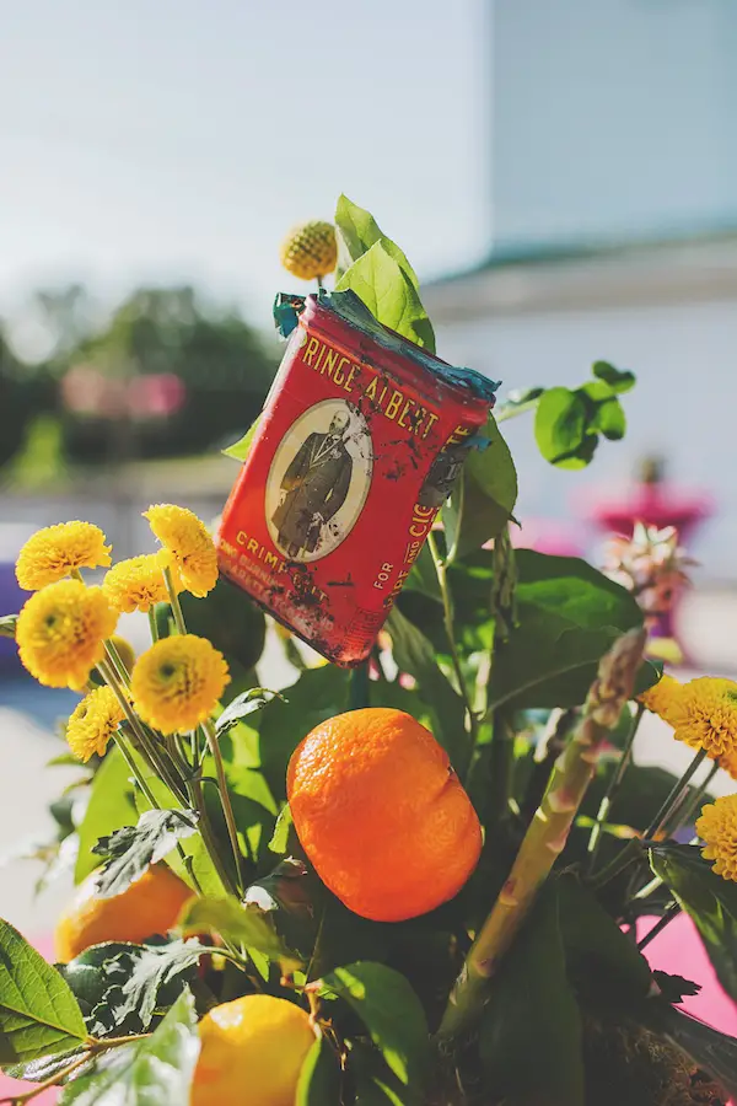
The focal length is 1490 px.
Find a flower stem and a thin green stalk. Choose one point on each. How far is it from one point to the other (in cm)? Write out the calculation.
Flower stem: at (543, 837), depth ≈ 41.3 cm
Thin green stalk: at (450, 632), depth ≈ 52.4 cm
Offset across the image ≈ 5.5 cm
Depth offset = 52.4 − 41.3 = 11.1 cm
Straight-line distance = √(offset across the image² + depth offset²) = √(5.5² + 11.1²) = 12.4 cm
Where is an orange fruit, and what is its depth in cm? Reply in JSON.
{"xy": [382, 815], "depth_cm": 44.2}
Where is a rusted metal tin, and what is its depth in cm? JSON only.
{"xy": [347, 473], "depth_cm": 46.7}
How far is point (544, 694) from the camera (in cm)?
51.7
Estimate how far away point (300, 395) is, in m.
0.47
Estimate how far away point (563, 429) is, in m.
0.57
